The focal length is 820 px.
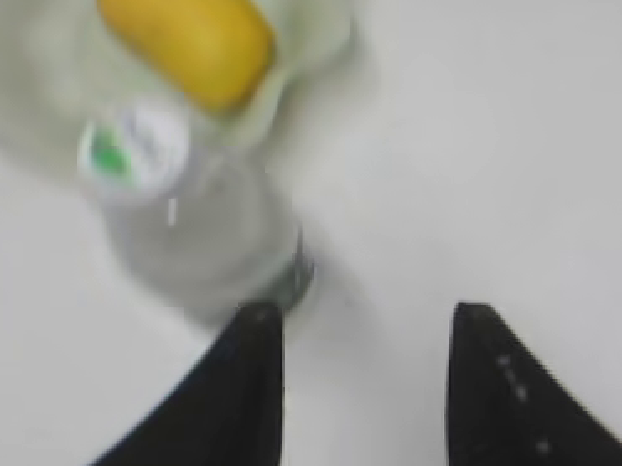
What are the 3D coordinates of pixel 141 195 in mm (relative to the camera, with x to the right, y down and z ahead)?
(-44, -10, 215)

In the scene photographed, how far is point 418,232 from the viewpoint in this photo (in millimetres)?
380

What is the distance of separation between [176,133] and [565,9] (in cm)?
27.1

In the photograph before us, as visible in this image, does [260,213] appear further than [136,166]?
Yes

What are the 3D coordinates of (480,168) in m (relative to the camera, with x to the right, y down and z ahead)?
(0.081, -0.030, 0.388)

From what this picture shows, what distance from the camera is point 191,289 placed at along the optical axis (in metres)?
0.276

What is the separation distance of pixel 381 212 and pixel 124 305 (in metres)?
0.124

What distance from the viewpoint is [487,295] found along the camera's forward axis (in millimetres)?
367

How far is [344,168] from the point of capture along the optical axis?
0.395 meters

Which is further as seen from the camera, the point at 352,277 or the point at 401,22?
the point at 401,22

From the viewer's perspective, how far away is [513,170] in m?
0.386

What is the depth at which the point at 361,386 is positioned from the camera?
1.182ft

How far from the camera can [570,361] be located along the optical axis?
0.354 metres

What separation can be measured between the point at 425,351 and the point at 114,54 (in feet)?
0.722

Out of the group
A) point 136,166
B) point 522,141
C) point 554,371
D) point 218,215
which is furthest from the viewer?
point 522,141

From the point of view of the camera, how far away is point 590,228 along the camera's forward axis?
0.372 meters

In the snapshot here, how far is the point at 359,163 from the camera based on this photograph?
1.298 ft

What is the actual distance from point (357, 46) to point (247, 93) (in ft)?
0.225

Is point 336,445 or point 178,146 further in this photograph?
point 336,445

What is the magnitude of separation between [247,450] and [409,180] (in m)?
0.305

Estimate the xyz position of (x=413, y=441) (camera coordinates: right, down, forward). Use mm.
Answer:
(42, 85, 351)

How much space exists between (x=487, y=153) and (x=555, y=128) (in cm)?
3.6

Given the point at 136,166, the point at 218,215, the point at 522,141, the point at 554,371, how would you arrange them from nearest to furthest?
the point at 136,166
the point at 218,215
the point at 554,371
the point at 522,141
